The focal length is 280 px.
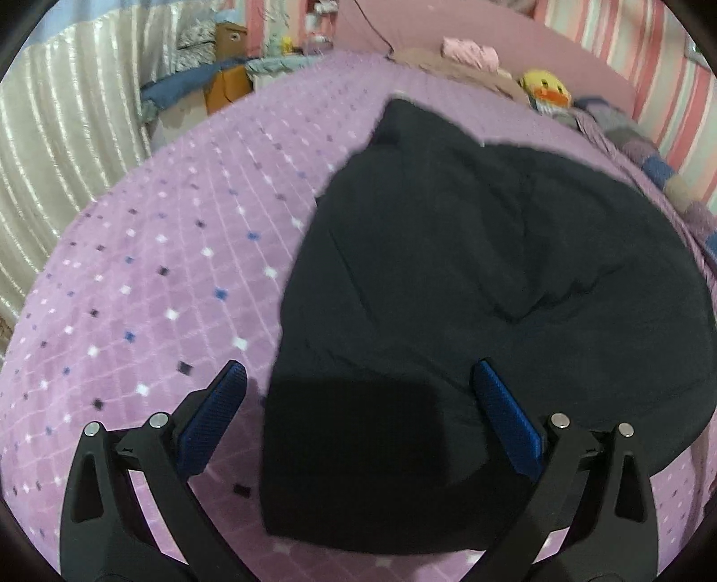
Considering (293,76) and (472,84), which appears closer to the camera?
(293,76)

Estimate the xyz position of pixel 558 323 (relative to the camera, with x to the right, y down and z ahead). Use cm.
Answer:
(10.2, 1.9, 11.4)

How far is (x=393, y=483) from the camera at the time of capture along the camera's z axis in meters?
0.082

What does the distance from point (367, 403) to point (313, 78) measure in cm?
73.1

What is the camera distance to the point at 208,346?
127 mm

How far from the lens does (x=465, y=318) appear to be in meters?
0.115

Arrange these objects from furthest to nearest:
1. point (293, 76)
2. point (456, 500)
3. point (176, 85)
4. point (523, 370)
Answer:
point (176, 85), point (293, 76), point (523, 370), point (456, 500)

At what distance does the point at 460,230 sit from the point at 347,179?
0.205ft

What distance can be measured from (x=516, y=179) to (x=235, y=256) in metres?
0.188

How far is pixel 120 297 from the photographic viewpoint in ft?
0.439

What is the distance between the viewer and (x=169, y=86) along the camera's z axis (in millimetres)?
790

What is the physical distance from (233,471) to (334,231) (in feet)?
0.398

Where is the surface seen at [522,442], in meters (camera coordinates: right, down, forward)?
(0.050, 0.047, 0.064)

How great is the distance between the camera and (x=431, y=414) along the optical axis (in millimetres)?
98

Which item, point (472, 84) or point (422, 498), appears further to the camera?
point (472, 84)

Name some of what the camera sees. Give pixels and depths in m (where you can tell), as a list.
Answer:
- large black padded garment (493, 277)
- purple diamond-patterned bed sheet (157, 268): 0.152 m

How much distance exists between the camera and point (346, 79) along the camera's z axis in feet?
1.826

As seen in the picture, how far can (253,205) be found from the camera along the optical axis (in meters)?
0.198
